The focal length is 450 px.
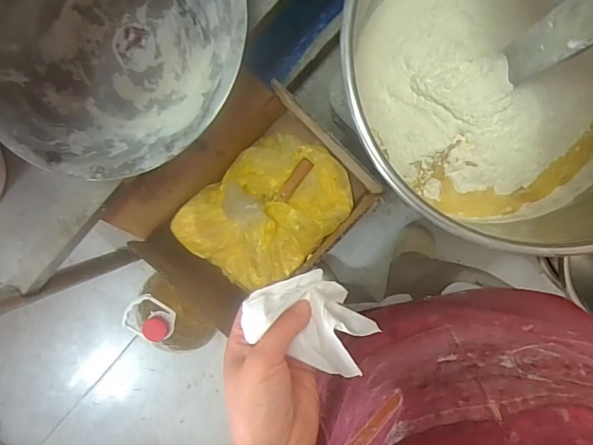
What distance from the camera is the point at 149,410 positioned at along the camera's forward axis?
1198mm

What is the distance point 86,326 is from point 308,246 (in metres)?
0.69

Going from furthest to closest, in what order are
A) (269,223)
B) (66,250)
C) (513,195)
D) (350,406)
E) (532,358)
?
(269,223), (513,195), (66,250), (350,406), (532,358)

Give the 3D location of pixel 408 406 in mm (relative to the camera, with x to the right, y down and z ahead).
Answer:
(87, 143, 345)

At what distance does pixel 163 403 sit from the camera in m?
1.20

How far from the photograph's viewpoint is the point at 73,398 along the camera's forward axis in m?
1.17

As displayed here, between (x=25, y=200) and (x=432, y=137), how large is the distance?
62.0 centimetres

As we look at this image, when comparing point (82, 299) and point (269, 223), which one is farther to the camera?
point (82, 299)

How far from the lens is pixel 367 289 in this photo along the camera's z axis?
1162 mm

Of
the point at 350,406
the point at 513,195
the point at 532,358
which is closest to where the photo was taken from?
the point at 532,358

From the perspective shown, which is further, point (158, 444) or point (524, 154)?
point (158, 444)

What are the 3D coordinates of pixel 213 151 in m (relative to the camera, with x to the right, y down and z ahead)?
(-0.143, -0.121, 0.768)

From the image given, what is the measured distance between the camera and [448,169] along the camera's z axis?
716 millimetres

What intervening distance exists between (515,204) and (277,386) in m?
0.60

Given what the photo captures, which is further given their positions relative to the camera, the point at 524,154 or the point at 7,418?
the point at 7,418

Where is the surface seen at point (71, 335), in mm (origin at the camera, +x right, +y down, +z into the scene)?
(-594, 300, 1177)

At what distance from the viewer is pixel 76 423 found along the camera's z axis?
46.17 inches

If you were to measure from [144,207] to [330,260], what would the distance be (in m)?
0.54

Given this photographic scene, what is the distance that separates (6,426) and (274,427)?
1.22 m

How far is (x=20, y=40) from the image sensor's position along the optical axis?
58.9cm

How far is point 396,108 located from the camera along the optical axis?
0.72 metres

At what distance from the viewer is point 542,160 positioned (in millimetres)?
703

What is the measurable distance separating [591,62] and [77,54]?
75.4cm
